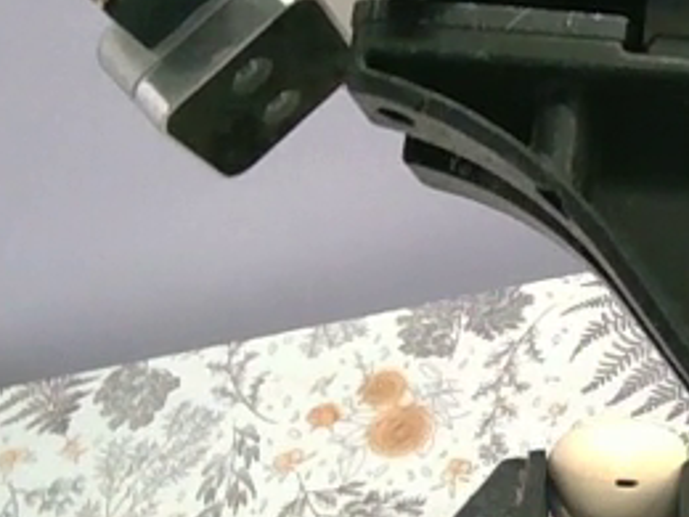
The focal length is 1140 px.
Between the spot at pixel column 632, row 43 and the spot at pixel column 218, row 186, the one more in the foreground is the spot at pixel column 632, row 43.
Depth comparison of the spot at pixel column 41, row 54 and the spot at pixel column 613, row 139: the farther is the spot at pixel column 41, row 54.
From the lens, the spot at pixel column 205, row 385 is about 77.4 centimetres away.
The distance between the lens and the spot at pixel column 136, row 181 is 77.4 centimetres.
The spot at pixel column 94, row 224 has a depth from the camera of 79.5 centimetres.
